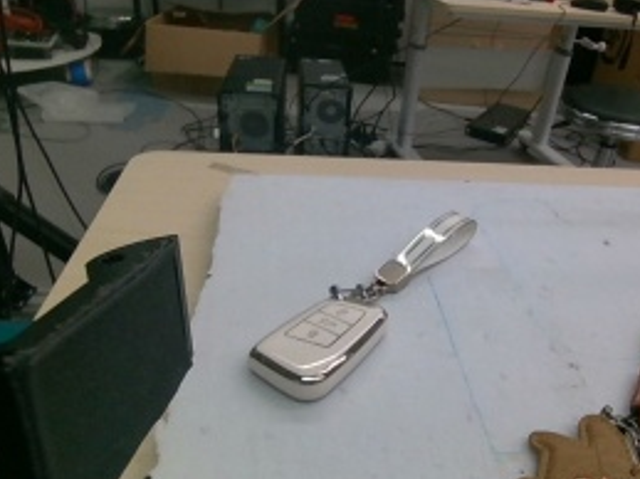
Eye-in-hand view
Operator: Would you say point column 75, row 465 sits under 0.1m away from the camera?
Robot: Yes
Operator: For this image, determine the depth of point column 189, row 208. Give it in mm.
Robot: About 424mm
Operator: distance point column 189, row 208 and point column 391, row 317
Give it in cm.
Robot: About 20.0cm
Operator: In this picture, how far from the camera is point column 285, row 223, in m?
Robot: About 0.373m
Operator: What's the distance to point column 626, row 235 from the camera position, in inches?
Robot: About 14.9in
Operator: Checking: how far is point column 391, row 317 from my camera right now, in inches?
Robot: About 11.6in
